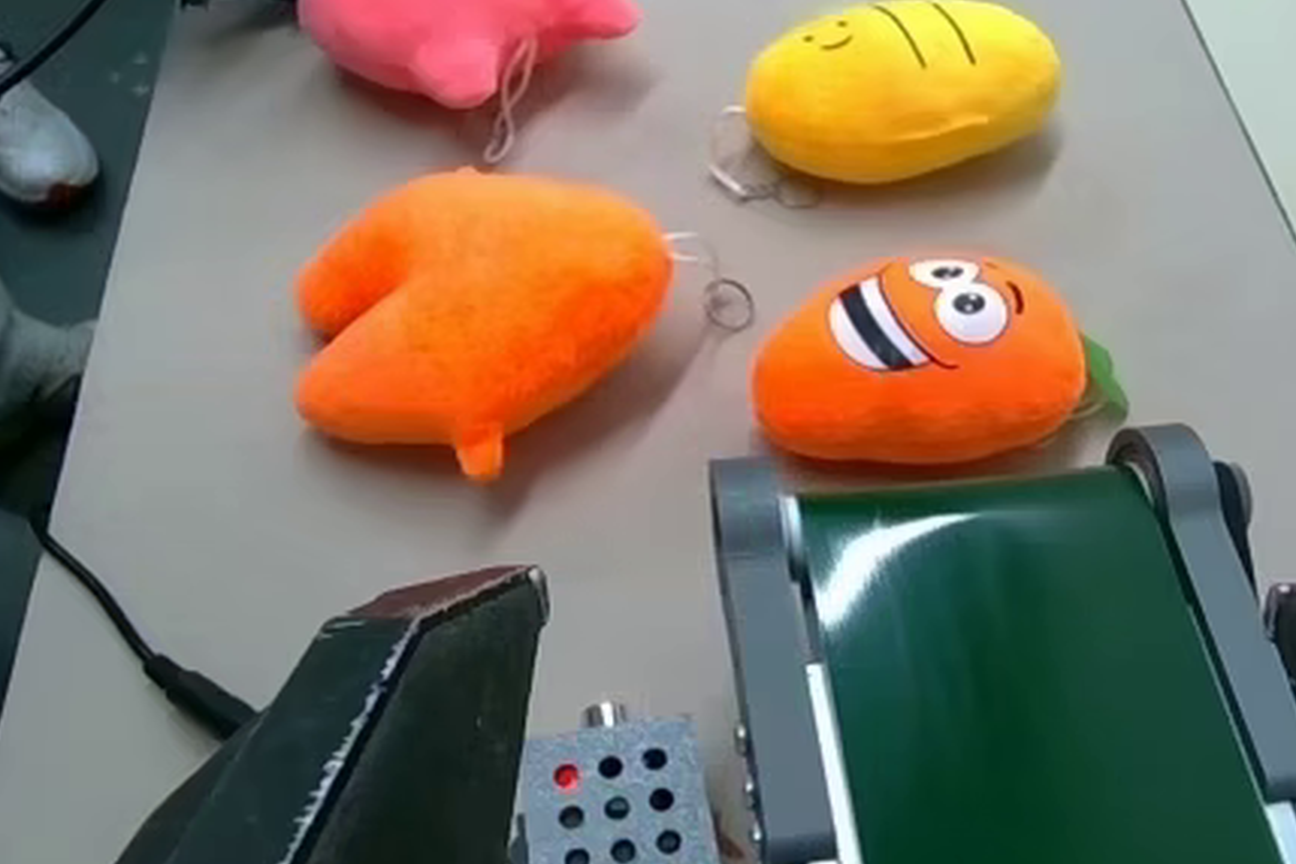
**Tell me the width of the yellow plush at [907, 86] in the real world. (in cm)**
5.7 centimeters

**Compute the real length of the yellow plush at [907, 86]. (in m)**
0.105 meters

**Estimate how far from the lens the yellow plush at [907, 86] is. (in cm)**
37.7 centimeters

